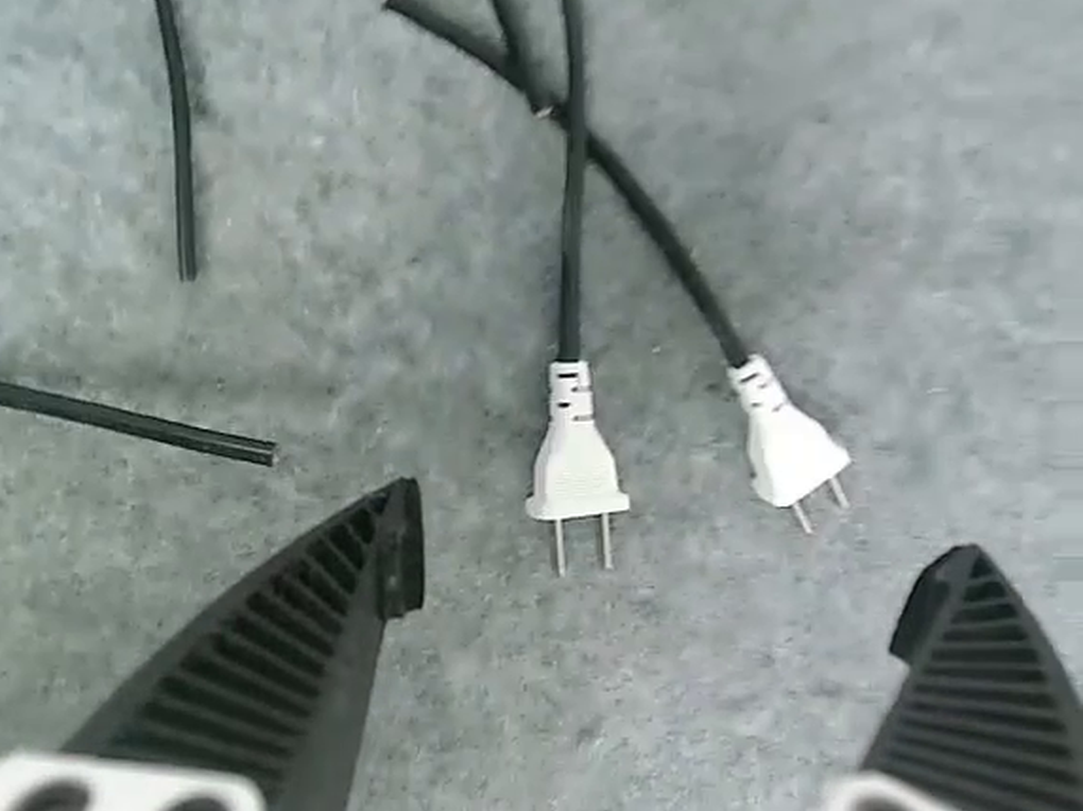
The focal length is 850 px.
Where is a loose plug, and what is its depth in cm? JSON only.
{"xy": [577, 467], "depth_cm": 21.3}
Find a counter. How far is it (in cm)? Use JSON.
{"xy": [932, 146], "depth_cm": 23.7}
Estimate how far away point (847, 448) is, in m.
0.241
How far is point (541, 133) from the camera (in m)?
0.207
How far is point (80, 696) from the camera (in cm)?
19.6
